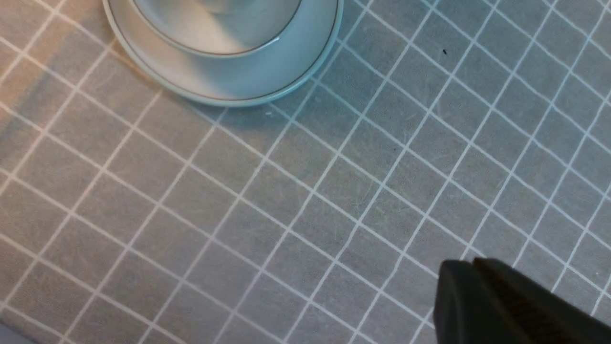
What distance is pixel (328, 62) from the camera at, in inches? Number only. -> 14.5
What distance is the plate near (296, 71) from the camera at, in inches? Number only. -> 13.6
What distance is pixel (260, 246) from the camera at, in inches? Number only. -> 13.9
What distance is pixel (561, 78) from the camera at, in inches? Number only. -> 16.4
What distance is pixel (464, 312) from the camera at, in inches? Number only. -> 3.5
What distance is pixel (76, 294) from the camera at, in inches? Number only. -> 12.7
